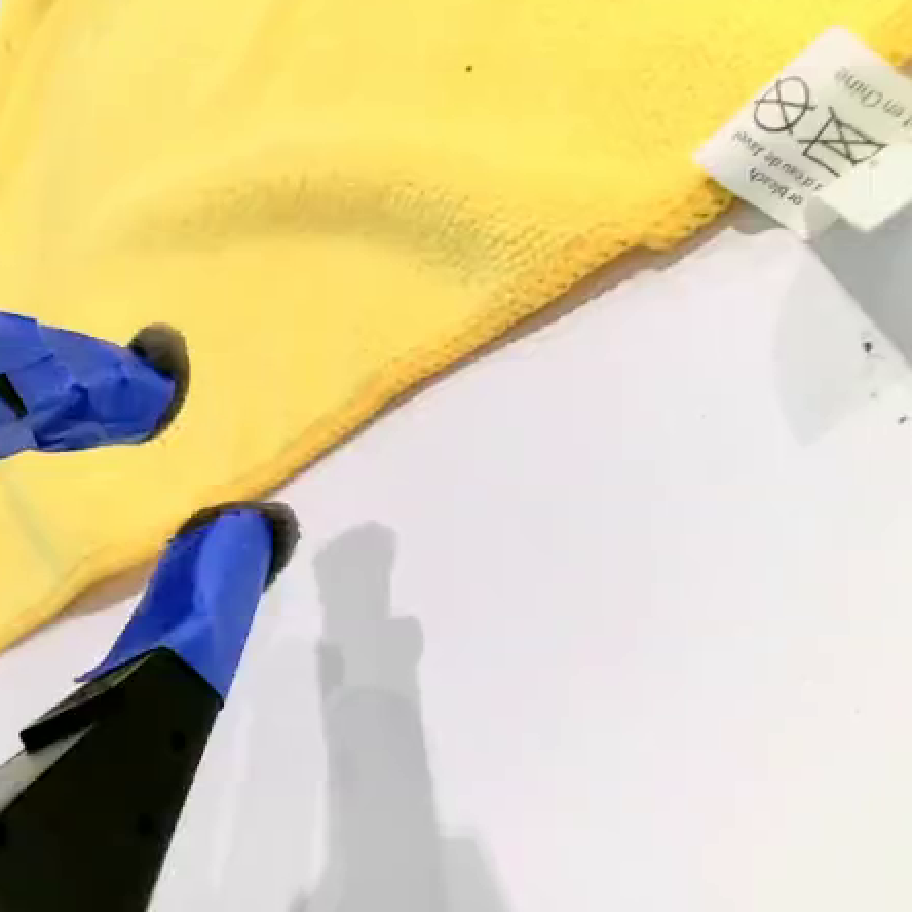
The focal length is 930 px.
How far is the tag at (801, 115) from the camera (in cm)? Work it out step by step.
Real span ≈ 1.5 cm
Edges: (771, 81), (852, 174)
Apparent span = √((852 − 771)² + (174 − 81)²) = 123 px
Distance = focal length × real span / apparent span = 930 × 1.5 / 123 = 11.3 cm
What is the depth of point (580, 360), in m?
0.143
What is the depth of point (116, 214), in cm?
27.6
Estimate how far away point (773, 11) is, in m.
0.132
